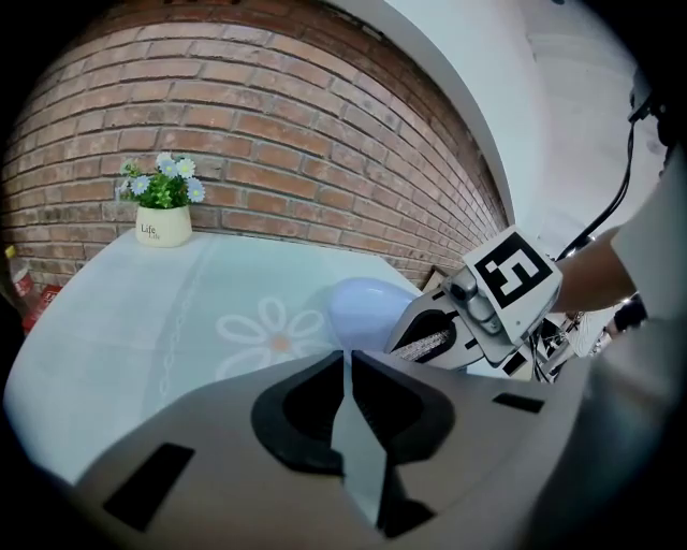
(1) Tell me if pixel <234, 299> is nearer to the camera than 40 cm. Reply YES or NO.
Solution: YES
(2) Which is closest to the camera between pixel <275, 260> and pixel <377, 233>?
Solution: pixel <275, 260>
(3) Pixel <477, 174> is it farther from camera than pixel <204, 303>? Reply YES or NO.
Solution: YES
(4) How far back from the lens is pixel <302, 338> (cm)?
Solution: ~19.5 cm
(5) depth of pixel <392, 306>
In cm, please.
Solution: ~32.3 cm
